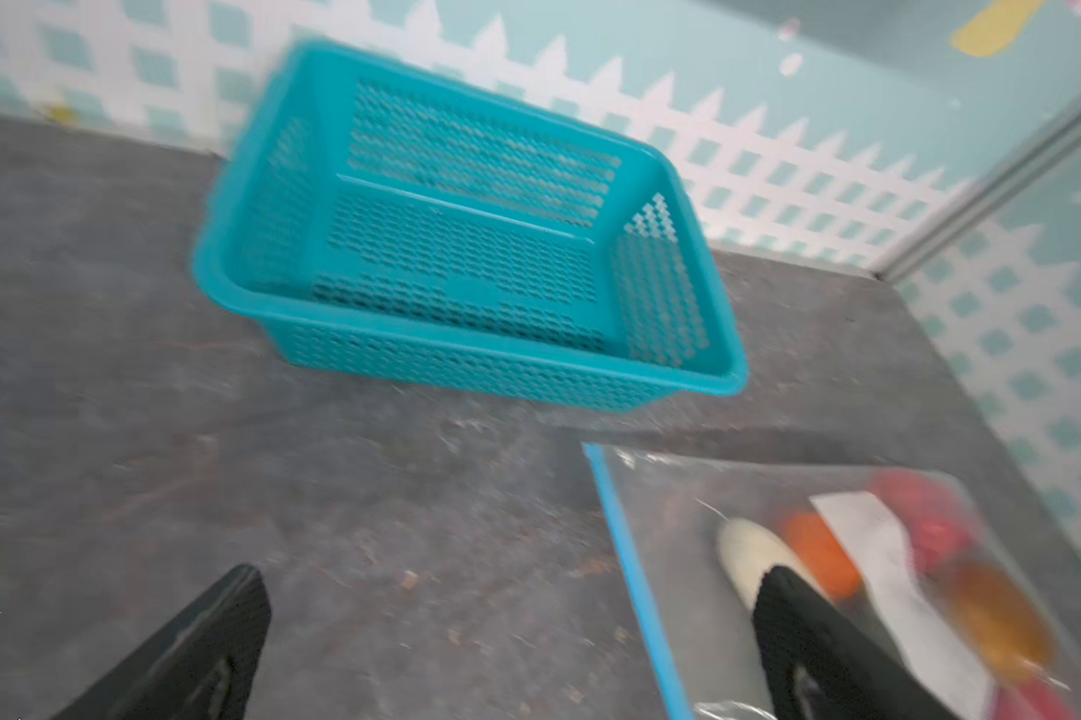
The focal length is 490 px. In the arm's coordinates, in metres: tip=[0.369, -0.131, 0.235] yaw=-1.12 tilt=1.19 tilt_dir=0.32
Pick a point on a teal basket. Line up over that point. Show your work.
Teal basket: pixel (443, 236)
Spot straight below the gripper: (366, 706)
Offset right in the picture ~ 0.012 m
Offset up in the picture ~ 0.337 m
Picture right, in the arm's axes = (cos(yaw), sin(yaw)) = (cos(-1.12), sin(-1.12)) = (0.436, -0.900)
Picture up, in the arm's axes = (-sin(yaw), cos(yaw)) = (0.900, 0.436)
Move = offset right * picture right + offset up * picture up = 0.012 * (0.436, -0.900) + 0.337 * (0.900, 0.436) = (0.309, 0.136) m
Target = tip + move = (0.369, -0.131) + (0.309, 0.136) = (0.678, 0.005) m
Length of the move = sqrt(0.309**2 + 0.136**2) = 0.338 m
Lined up before moving (within 0.02 m)? 0.338 >= 0.02, so no
